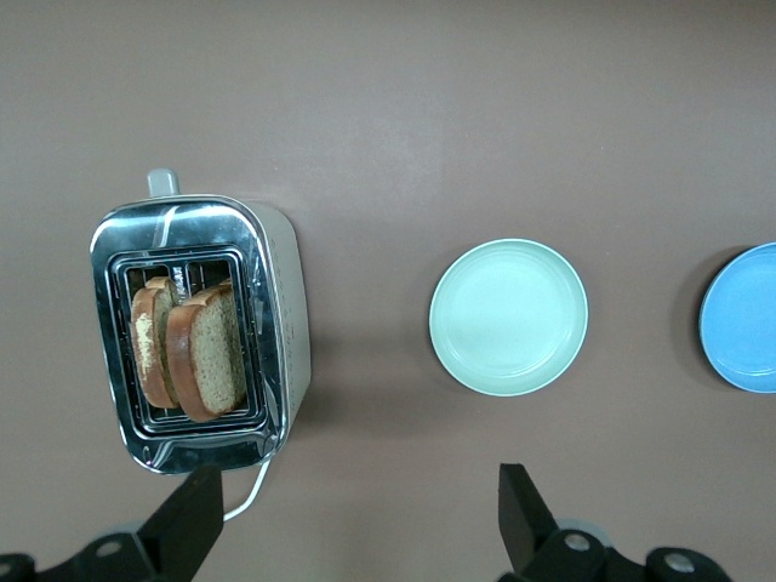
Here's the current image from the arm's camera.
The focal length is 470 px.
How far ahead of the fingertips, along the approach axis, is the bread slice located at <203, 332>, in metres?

Approx. 0.220 m

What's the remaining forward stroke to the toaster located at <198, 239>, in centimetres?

Approx. 23.7 cm

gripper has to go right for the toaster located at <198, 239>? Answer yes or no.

No

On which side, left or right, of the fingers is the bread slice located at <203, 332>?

Left

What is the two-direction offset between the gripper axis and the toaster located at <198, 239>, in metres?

Left by 0.153 m, then up by 0.089 m

